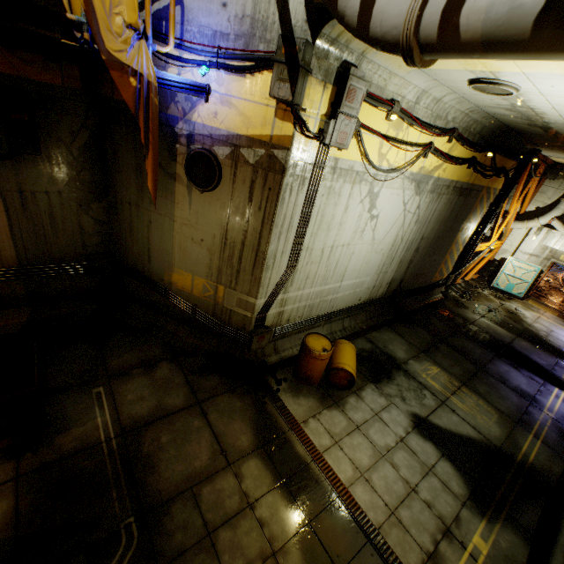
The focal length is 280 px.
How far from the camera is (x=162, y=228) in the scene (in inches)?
262

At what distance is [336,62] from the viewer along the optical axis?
4680 mm

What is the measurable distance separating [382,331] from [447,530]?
5.90m

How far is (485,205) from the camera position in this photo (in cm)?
1210

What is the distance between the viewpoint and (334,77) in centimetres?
483

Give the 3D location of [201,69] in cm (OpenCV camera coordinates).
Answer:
(-142, -375, 497)

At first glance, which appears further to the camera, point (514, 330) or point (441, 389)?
point (514, 330)

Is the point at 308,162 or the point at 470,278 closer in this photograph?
the point at 308,162

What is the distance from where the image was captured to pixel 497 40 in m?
2.17

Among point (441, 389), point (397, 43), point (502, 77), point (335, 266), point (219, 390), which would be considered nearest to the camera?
point (397, 43)

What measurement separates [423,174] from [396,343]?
559 centimetres

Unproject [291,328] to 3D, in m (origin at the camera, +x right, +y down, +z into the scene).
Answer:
(0.27, 1.33, 8.10)

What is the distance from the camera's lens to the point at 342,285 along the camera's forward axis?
28.2 ft

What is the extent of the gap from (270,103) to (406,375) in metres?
8.12

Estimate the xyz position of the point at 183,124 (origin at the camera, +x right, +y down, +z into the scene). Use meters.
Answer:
(-1.91, -3.06, 5.48)

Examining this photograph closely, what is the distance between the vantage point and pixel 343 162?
19.6ft

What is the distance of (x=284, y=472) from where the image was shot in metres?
5.46

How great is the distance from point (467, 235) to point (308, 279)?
9.57m

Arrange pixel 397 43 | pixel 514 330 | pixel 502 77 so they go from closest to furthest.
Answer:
pixel 397 43
pixel 502 77
pixel 514 330

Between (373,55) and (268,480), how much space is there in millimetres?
7844

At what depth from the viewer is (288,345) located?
27.5 feet

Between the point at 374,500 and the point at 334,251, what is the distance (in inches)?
213

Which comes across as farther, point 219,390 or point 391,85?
point 219,390
